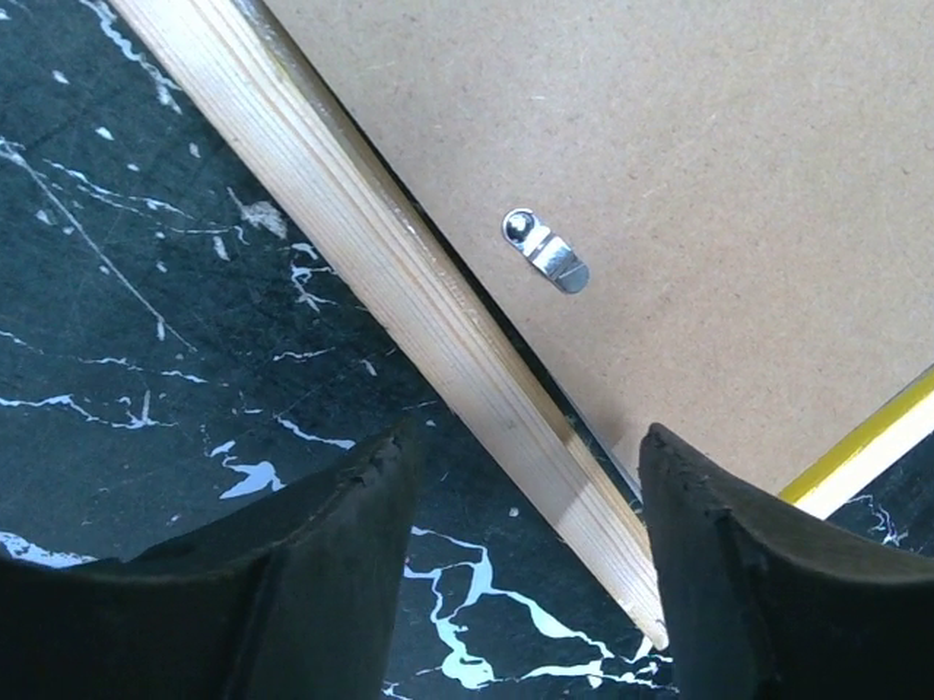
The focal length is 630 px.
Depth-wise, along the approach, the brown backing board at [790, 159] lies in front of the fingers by 5.2 cm.
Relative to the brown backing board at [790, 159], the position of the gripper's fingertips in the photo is lower.
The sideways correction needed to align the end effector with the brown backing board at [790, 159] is 6.4 cm to the right.
